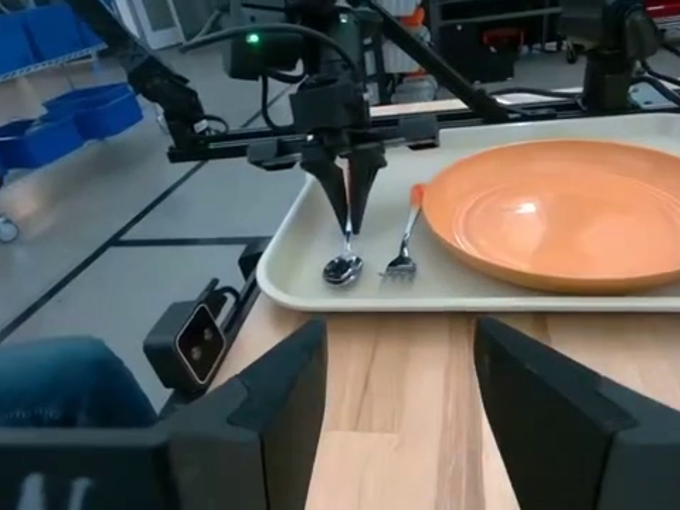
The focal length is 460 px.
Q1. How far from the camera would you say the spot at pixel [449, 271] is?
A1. About 14.5 inches.

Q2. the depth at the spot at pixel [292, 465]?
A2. About 2.9 inches.

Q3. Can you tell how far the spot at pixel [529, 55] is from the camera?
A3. About 136.3 inches.

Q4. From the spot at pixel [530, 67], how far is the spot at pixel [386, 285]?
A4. About 137.8 inches.

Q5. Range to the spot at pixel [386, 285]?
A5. About 14.6 inches.

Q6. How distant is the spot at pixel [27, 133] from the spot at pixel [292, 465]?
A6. About 133.7 inches.

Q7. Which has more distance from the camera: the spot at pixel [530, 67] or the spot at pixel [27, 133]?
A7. The spot at pixel [530, 67].

